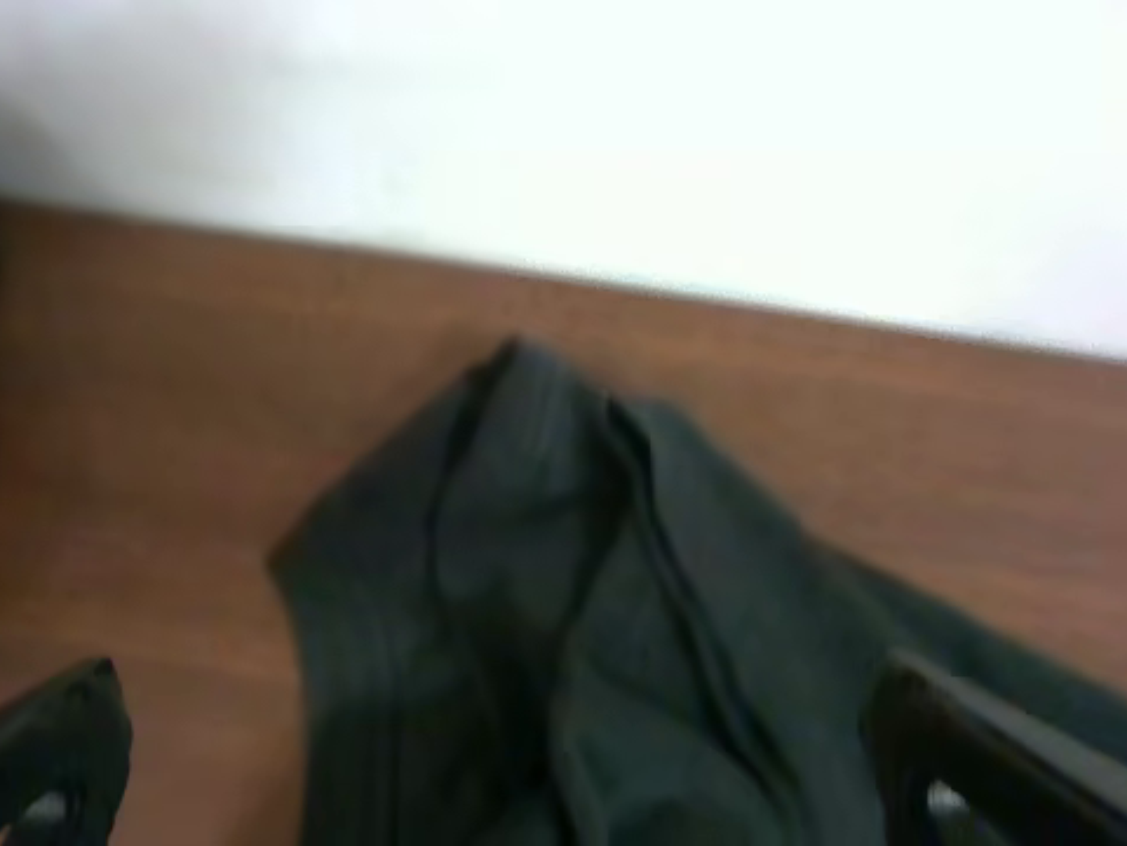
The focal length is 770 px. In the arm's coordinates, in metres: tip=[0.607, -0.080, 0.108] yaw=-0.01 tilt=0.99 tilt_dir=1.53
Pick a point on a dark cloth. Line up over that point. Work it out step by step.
Dark cloth: pixel (597, 645)
Spot straight below the gripper: (472, 781)
Offset right in the image ≈ 0.029 m
Offset up in the image ≈ 0.028 m
Image right, in the arm's axes = (cos(yaw), sin(yaw)) = (cos(-0.01), sin(-0.01)) = (1.000, -0.010)
Image up, in the arm's axes = (-sin(yaw), cos(yaw)) = (0.010, 1.000)
Move = offset right × image right + offset up × image up = 0.029 × (1.000, -0.010) + 0.028 × (0.010, 1.000) = (0.029, 0.028) m
New position = tip + move = (0.607, -0.080) + (0.029, 0.028) = (0.636, -0.052) m
Length of the move = √(0.029² + 0.028²) = 0.040 m
Lined up before moving (within 0.02 m)? 0.040 ≥ 0.02, so no
